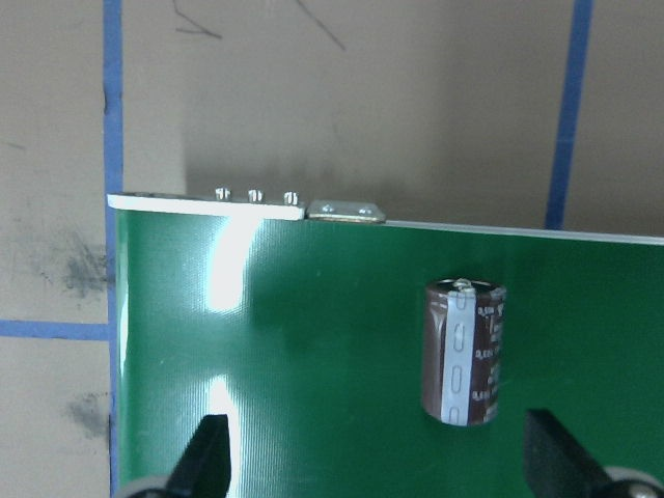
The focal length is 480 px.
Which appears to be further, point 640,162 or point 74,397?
point 74,397

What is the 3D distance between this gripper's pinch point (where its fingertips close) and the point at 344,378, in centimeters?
5.0

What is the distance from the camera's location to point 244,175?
0.858 feet

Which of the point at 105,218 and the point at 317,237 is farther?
the point at 105,218

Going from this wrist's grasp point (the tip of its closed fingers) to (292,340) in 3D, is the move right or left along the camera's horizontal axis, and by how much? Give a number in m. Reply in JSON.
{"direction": "left", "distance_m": 0.031}

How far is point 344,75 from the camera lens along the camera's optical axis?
253mm

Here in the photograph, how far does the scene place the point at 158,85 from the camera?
10.01 inches

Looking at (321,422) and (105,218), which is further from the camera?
(105,218)

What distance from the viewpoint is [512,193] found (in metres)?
0.26

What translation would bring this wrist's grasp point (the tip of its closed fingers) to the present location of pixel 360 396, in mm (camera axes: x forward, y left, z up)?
(51, 1, -7)

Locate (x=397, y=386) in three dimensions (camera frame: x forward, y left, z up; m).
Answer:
(0.211, -0.027, -0.061)

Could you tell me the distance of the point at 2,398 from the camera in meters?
0.28

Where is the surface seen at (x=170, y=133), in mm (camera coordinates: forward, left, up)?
(258, 89, 62)

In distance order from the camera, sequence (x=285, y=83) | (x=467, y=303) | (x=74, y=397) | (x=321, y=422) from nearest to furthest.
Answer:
1. (x=467, y=303)
2. (x=321, y=422)
3. (x=285, y=83)
4. (x=74, y=397)

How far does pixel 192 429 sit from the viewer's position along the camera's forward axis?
213 mm

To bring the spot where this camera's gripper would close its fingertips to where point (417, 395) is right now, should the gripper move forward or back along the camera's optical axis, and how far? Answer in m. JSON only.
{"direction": "forward", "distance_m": 0.051}

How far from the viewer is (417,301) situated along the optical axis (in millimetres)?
205

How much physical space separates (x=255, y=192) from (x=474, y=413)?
5.86 inches

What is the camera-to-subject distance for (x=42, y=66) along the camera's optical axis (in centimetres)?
25.3

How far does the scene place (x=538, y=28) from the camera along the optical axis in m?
0.25

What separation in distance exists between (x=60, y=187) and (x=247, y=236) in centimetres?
13.5

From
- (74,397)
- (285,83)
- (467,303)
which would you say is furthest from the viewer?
(74,397)

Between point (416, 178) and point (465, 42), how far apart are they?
0.07m

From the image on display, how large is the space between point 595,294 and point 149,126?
233 mm

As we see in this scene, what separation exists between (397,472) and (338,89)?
7.52 inches

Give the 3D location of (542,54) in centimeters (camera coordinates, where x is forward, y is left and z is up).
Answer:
(25.0, -10.7, 10.1)

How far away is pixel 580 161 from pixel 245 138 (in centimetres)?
18.1
